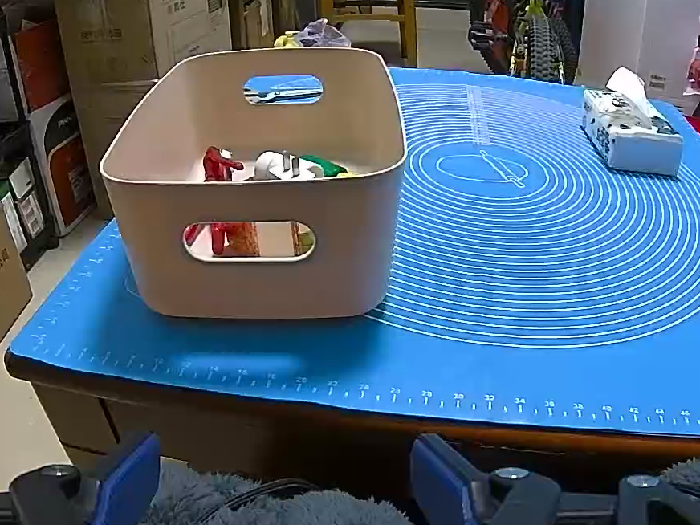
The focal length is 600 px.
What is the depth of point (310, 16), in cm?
217.9
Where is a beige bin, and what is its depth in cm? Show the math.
Position in the image: (338, 212)
Opposite edges: (106, 186), (401, 182)
Size in the image = sqrt((401 - 106)**2 + (186 - 182)**2) = 295 px
Physical size ~ 18.0 cm
Distance = focal length * physical size / size in the image = 600 * 18.0 / 295 = 36.6 cm
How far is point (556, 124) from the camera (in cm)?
69.5
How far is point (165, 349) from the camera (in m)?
0.41
